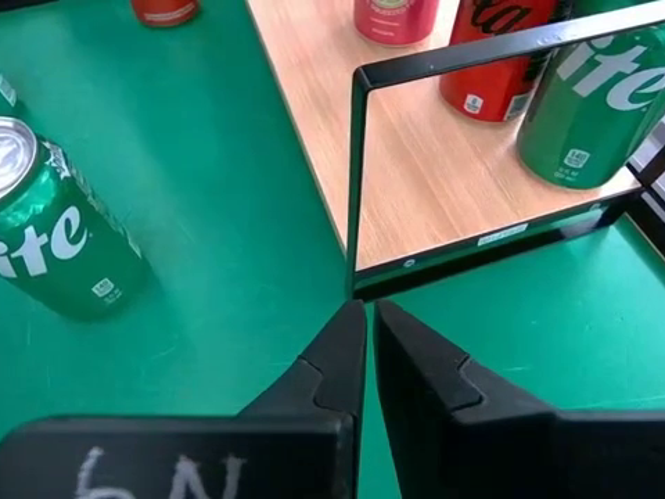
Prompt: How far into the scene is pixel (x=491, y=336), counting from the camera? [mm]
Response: 282 mm or so.

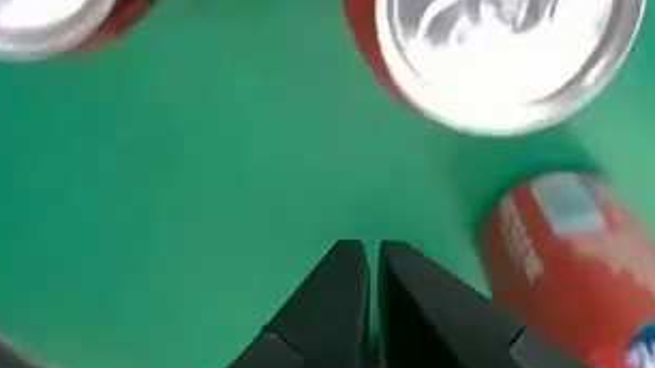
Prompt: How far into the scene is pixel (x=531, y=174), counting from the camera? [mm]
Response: 287 mm or so.

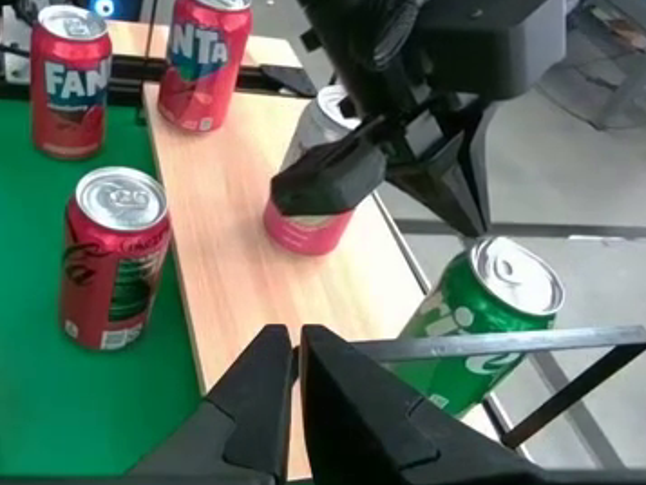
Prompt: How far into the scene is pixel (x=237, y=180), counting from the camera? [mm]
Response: 504 mm or so.

